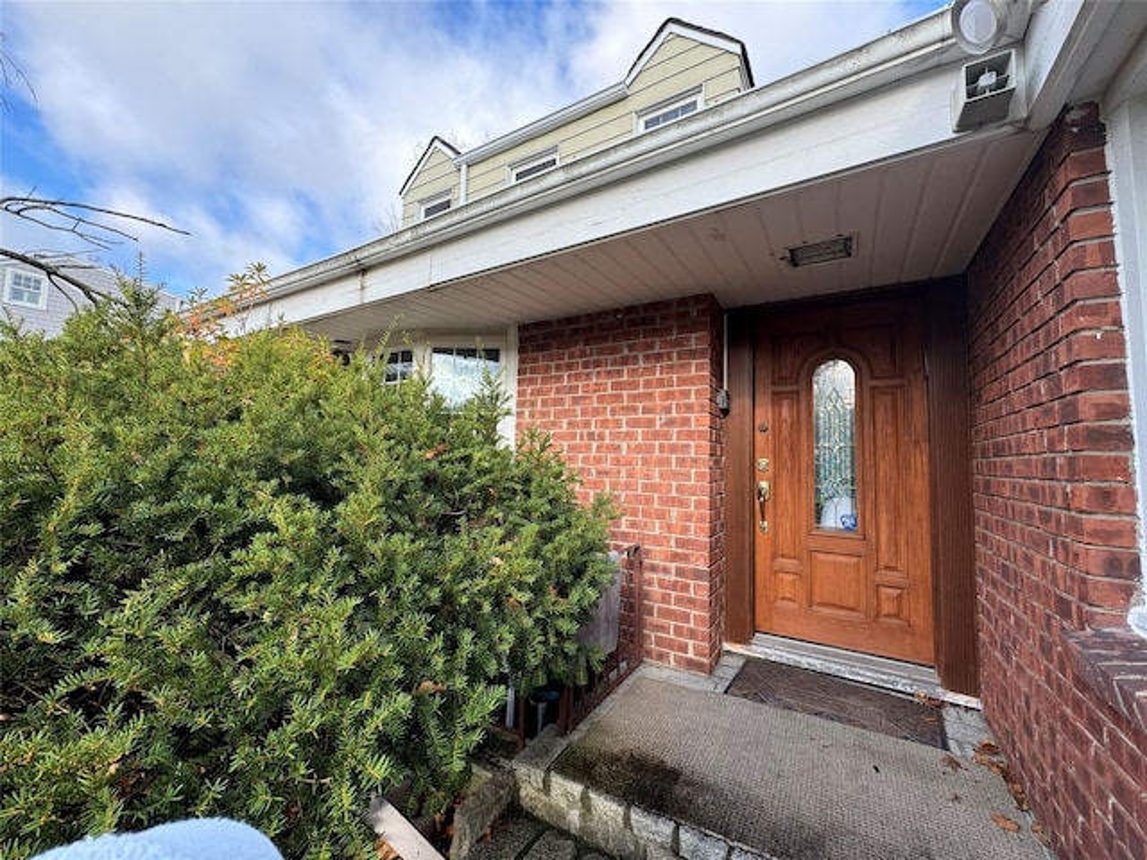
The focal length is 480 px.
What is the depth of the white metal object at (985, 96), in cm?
138.9
